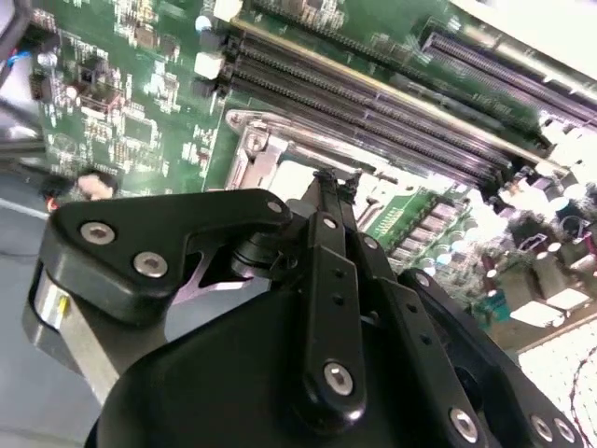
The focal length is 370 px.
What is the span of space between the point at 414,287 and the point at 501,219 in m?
0.116

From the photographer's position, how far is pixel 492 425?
0.082 metres

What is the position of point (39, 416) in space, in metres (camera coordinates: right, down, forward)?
(-0.125, 0.094, 0.177)

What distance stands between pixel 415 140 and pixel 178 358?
144 mm

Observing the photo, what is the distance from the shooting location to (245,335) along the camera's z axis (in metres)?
0.071

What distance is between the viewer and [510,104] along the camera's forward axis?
6.04 inches

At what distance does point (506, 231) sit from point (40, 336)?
216 mm

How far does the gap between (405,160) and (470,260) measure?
0.091m

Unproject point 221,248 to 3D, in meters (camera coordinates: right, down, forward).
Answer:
(-0.022, 0.008, 0.109)

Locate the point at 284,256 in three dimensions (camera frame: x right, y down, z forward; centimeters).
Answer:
(-0.4, 1.0, 11.1)

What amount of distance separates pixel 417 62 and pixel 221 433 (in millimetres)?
144

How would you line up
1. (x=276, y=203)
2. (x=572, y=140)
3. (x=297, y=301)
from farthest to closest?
1. (x=572, y=140)
2. (x=276, y=203)
3. (x=297, y=301)

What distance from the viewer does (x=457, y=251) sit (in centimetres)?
22.3

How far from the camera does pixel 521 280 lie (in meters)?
0.216

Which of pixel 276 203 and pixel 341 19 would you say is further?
pixel 341 19

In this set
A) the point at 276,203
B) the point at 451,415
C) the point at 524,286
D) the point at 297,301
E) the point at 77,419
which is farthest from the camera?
the point at 524,286

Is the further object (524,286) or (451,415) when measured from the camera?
(524,286)

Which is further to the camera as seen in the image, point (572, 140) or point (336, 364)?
point (572, 140)

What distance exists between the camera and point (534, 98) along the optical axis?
0.142 meters

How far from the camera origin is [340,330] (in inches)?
2.86

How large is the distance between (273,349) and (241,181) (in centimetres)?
13.6

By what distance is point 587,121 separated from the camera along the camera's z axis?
0.477 ft

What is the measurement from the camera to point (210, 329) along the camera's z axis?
0.069 meters
